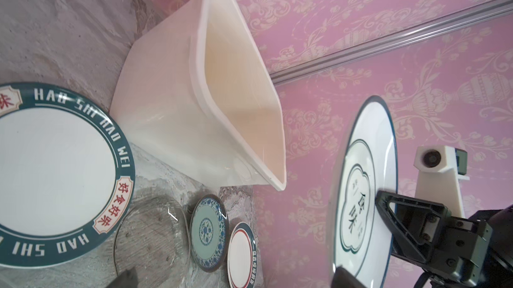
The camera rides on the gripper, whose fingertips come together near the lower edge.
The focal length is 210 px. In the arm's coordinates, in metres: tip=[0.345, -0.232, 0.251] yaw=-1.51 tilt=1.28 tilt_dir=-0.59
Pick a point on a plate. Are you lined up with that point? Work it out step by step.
Plate: pixel (35, 173)
Going straight down, the gripper lands at: (8, 267)
Offset right in the picture ≈ 0.000 m
Offset up in the picture ≈ 0.084 m
Picture right, in the arm's axes = (cos(yaw), sin(yaw)) = (cos(-1.51), sin(-1.51)) = (0.061, -0.998)
Picture up, in the arm's axes = (-sin(yaw), cos(yaw)) = (0.998, 0.061)
Move = offset right × picture right + offset up × picture up = 0.000 × (0.061, -0.998) + 0.084 × (0.998, 0.061) = (0.084, 0.005) m
New position = tip + move = (0.345, -0.232) + (0.084, 0.005) = (0.429, -0.227) m
Length of the move = √(0.084² + 0.005²) = 0.084 m
Lined up (within 0.02 m)? 0.084 ≥ 0.02, so no
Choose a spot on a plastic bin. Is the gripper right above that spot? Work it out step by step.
Plastic bin: pixel (196, 107)
Going straight down, the gripper lands at: (8, 267)
Offset right in the picture ≈ 0.062 m
Offset up in the picture ≈ 0.150 m
Picture right, in the arm's axes = (cos(yaw), sin(yaw)) = (cos(-1.51), sin(-1.51)) = (0.061, -0.998)
Picture up, in the arm's axes = (-sin(yaw), cos(yaw)) = (0.998, 0.061)
Move = offset right × picture right + offset up × picture up = 0.062 × (0.061, -0.998) + 0.150 × (0.998, 0.061) = (0.153, -0.053) m
New position = tip + move = (0.345, -0.232) + (0.153, -0.053) = (0.498, -0.285) m
Length of the move = √(0.153² + (-0.053)²) = 0.162 m
Lined up (within 0.02 m)? 0.162 ≥ 0.02, so no
